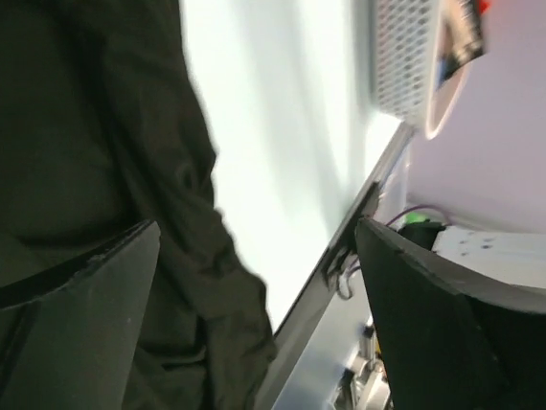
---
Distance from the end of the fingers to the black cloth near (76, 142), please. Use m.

~0.101 m

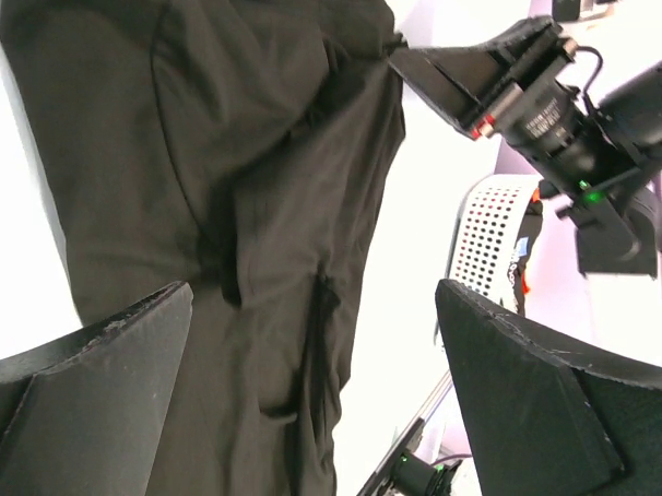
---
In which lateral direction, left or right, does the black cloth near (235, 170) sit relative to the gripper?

Left

